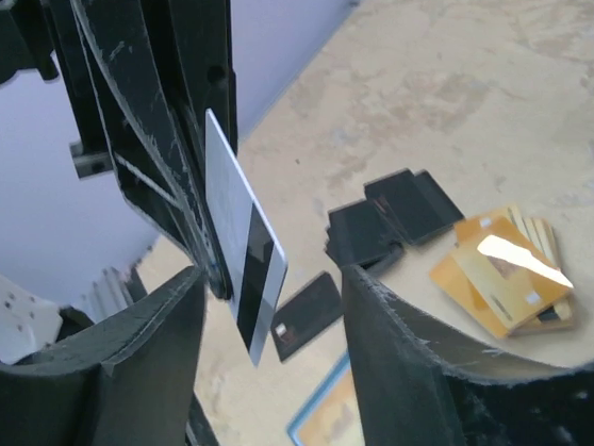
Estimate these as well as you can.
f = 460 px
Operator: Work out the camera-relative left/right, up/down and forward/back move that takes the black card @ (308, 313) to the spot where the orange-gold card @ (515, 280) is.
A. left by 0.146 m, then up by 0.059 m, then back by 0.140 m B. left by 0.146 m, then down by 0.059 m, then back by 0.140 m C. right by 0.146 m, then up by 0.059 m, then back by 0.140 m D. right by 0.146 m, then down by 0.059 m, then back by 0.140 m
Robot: C.
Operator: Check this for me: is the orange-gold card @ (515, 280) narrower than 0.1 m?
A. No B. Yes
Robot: B.
